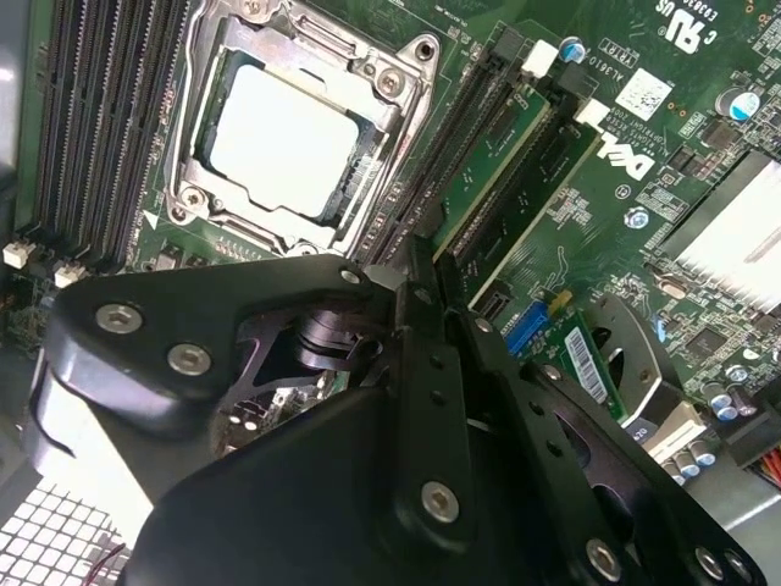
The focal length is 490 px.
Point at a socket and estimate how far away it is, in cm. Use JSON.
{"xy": [287, 139], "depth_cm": 16.1}
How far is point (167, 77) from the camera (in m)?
0.16
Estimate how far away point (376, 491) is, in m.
0.07
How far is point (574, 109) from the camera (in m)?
0.14
